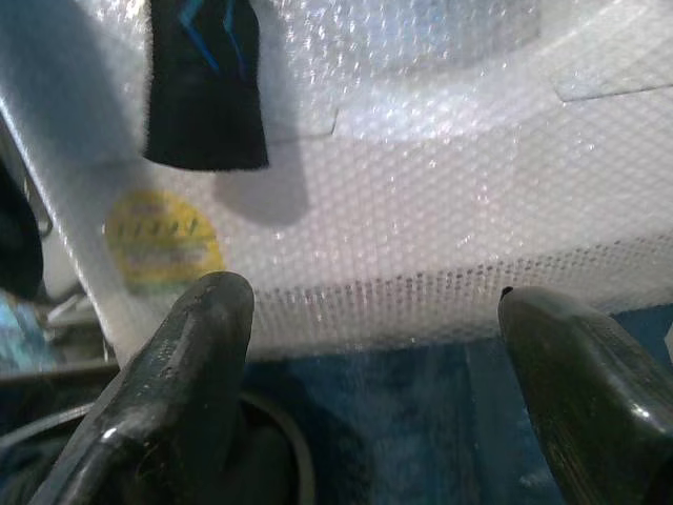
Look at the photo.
The spot at 237,89 has a depth from the camera of 22.9 cm.
From the look of it, the spot at 595,93 is 25.8 cm from the camera.
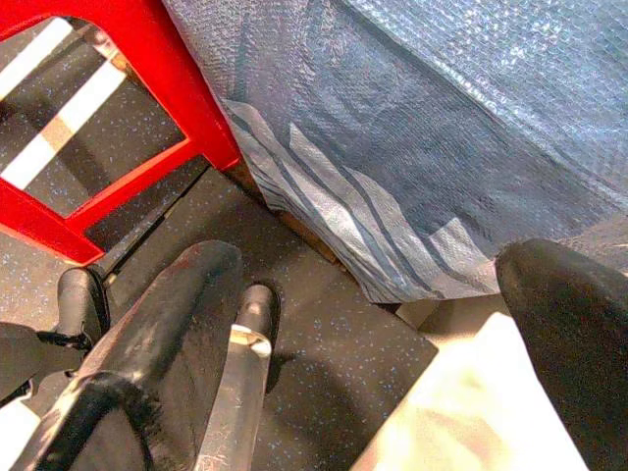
The blue tarp at 442,129 has a depth from the camera of 18.7 cm.
From the look of it, the spot at 412,430 is 58.9 cm from the camera.
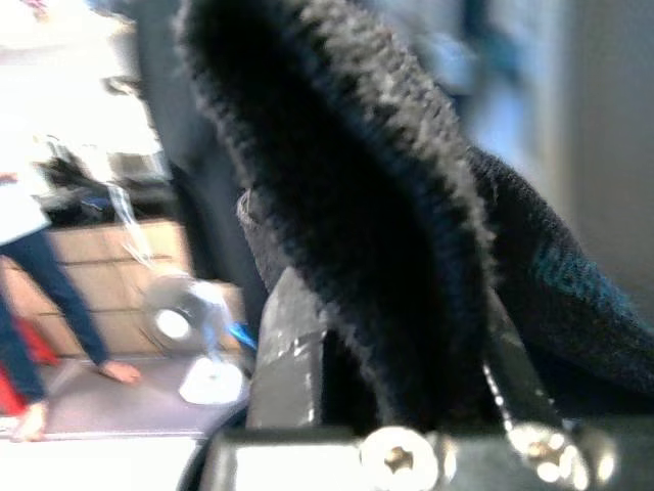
The spot at 625,125 has a depth from the camera of 12.1 cm.
From the look of it, the spot at 292,52 is 6.3 cm from the camera.
